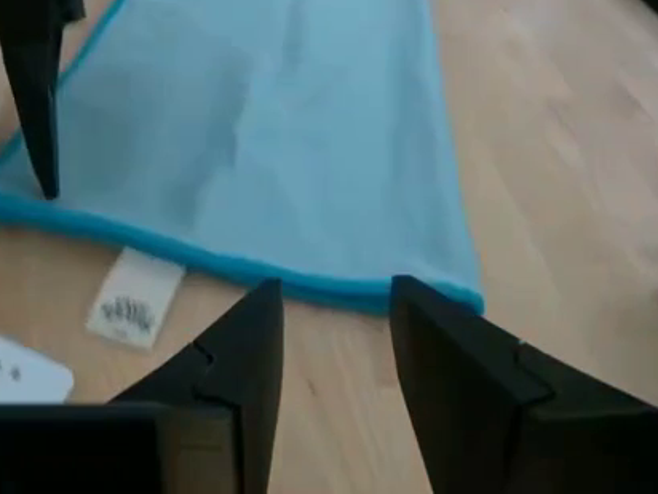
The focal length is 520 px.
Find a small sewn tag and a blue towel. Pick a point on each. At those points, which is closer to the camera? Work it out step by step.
Small sewn tag: at (142, 280), depth ≈ 19.1 cm
Blue towel: at (256, 136), depth ≈ 25.5 cm
Compare the depths: 19.1 < 25.5
Closer: small sewn tag
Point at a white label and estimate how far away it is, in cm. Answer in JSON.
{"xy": [3, 374], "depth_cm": 16.0}
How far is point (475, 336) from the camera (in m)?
0.08
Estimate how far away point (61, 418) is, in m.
0.04
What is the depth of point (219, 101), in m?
0.27
